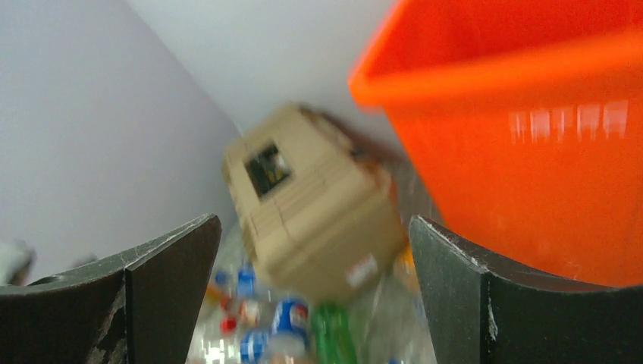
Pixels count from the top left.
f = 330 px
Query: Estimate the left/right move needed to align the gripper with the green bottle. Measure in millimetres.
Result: 9 mm right
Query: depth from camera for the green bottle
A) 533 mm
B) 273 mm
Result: A
